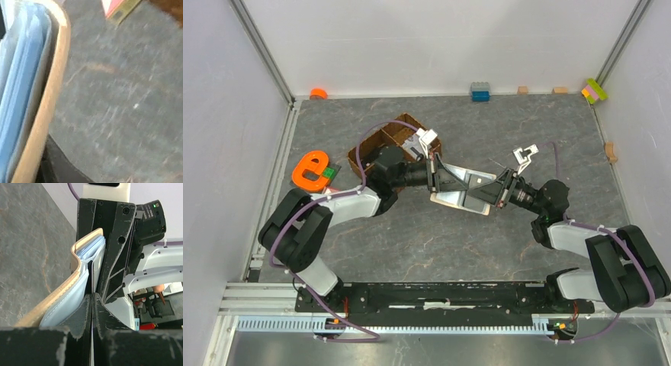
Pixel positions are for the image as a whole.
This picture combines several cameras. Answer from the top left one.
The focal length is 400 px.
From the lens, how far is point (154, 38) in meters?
0.464

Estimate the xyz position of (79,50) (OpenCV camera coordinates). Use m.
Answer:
(-0.019, -0.059, 0.599)

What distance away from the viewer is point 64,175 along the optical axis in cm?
10.1

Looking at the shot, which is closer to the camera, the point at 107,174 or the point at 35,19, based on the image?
the point at 35,19

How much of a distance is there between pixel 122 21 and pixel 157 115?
17.7cm

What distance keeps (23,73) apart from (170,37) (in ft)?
1.194

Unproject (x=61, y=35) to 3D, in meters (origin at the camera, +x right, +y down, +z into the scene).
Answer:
(-0.008, -0.013, 0.097)

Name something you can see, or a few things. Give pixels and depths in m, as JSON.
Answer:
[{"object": "tan cover", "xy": [43, 115], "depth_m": 0.095}]

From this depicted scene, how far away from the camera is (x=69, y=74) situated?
597 millimetres

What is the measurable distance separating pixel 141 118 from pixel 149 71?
0.183ft

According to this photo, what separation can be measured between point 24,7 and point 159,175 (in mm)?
289

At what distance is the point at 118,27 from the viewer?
0.539 metres

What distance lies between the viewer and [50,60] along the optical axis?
97 millimetres

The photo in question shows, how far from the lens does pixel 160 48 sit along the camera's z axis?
1.468ft

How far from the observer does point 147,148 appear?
1.291 feet

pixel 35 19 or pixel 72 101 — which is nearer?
pixel 35 19

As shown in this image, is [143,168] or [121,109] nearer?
[143,168]

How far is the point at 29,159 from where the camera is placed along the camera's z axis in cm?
9.3
